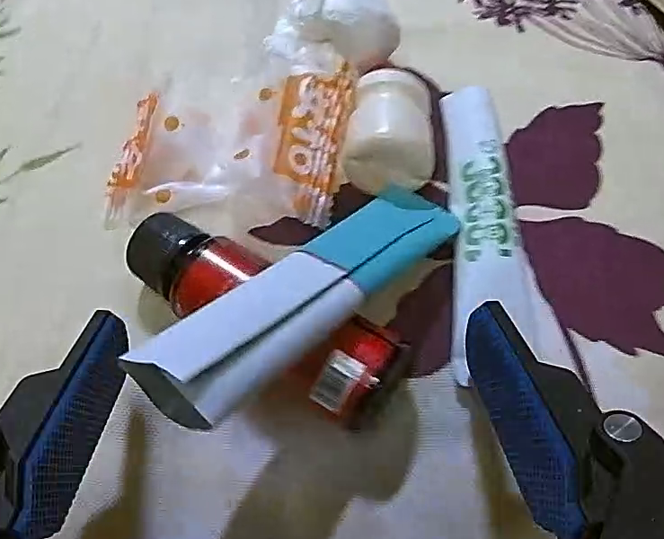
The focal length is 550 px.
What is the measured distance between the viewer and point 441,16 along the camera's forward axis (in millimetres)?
207

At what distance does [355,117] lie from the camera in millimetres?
149

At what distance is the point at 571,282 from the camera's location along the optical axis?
145 millimetres

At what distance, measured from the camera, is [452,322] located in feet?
0.45

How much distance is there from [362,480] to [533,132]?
0.407ft

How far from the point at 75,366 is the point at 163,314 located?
0.151 ft

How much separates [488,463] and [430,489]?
0.048 ft

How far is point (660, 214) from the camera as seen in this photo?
0.16 meters

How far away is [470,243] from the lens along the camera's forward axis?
0.14 metres

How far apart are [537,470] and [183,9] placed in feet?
0.71

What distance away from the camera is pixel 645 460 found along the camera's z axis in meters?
0.07

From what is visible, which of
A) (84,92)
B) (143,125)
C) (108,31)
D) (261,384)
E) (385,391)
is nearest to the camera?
(261,384)

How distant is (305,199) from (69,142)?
0.09m

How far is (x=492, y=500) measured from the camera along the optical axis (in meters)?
0.12

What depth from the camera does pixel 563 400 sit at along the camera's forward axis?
87 millimetres

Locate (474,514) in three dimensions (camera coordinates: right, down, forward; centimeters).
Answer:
(3.3, 5.7, 11.4)

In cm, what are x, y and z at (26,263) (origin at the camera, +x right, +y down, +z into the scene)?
(-8.8, 0.1, 14.3)

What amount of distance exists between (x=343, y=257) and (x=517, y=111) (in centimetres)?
10.2

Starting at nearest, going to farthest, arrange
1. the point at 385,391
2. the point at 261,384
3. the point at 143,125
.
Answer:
the point at 261,384, the point at 385,391, the point at 143,125

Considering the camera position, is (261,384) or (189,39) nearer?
(261,384)

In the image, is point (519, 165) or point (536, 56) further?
point (536, 56)

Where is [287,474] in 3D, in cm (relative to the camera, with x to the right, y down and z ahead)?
(-0.9, 4.7, 11.9)
